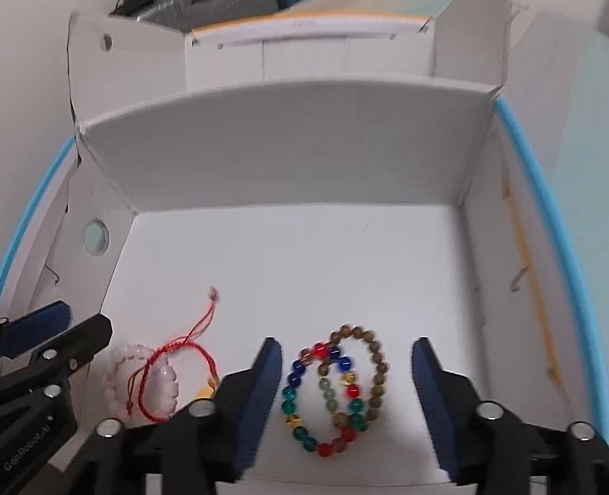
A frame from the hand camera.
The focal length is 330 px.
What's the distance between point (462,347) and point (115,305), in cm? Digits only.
29.1
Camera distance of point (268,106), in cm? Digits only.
20.9
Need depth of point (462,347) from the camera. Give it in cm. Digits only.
19.8
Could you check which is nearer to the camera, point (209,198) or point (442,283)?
point (442,283)
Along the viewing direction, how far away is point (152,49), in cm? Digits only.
31.7
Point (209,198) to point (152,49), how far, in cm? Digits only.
22.5
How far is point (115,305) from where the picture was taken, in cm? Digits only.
26.2
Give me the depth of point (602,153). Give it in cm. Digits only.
29.5
